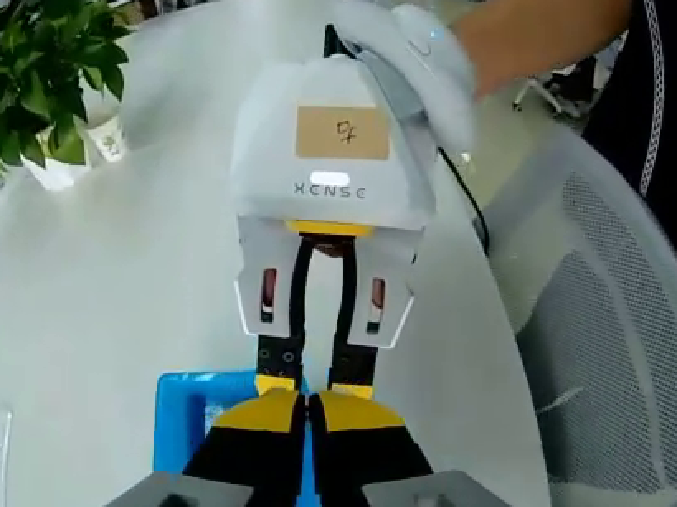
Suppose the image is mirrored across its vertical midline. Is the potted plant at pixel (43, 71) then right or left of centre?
right
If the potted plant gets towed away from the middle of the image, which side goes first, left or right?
left
